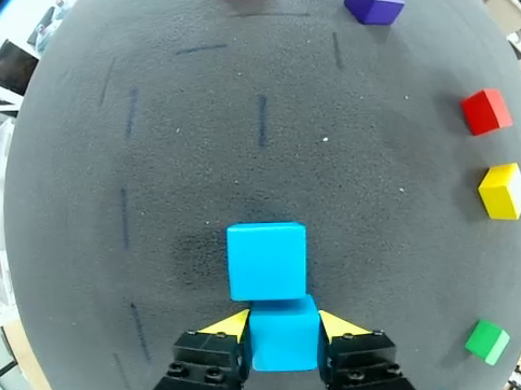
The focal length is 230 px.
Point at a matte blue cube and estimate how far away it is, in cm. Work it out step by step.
Location: (265, 252)
Opposite edges: (228, 261), (305, 261)
Apparent size = 305 - 228 = 77 px
Physical size ~ 3.0 cm
Distance = focal length * physical size / apparent size = 230 * 3.0 / 77 = 9.0 cm
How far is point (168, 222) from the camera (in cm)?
11.1
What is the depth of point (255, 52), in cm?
10.8
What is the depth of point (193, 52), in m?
0.10
